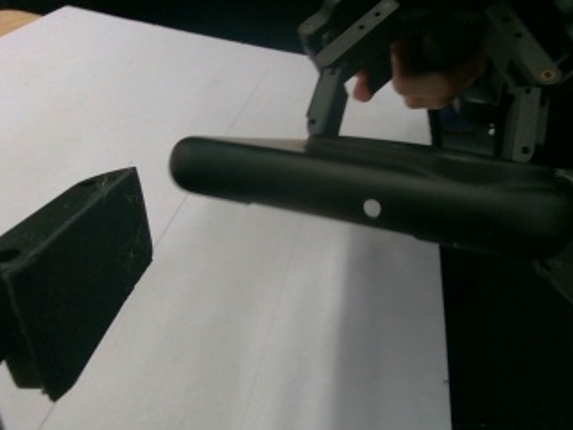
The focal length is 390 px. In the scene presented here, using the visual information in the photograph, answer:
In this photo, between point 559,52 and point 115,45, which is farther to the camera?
point 115,45

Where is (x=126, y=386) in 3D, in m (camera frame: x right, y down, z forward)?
(-0.083, 0.089, 0.209)

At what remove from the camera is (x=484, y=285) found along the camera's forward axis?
0.26 m

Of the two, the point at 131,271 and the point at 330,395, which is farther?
the point at 330,395

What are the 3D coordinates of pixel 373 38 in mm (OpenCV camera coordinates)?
(42, -86, 185)

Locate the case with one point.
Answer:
(367, 192)

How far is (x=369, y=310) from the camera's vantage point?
0.25m

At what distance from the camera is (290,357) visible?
0.737ft

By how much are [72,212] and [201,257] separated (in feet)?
0.67

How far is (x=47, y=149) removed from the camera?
33.8 centimetres

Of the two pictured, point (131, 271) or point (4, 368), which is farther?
point (4, 368)

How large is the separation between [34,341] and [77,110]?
0.38 metres

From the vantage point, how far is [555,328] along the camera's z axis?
0.21 metres

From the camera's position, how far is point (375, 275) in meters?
0.27

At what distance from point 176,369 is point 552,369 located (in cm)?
20.6

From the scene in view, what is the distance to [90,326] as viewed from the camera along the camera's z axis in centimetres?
7.2

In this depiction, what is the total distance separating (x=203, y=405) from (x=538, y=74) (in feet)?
0.72

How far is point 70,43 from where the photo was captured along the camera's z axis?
1.562 feet
